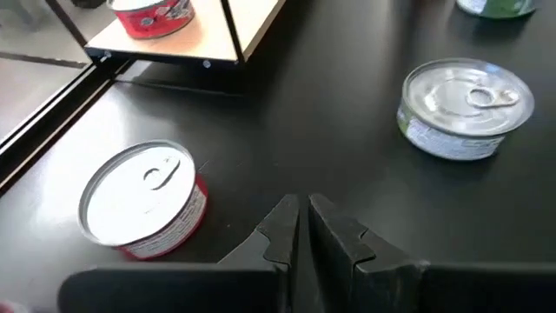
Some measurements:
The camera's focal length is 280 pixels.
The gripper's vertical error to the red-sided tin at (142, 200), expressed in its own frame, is 36 millimeters down.
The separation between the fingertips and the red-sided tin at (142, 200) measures 132 millimeters.
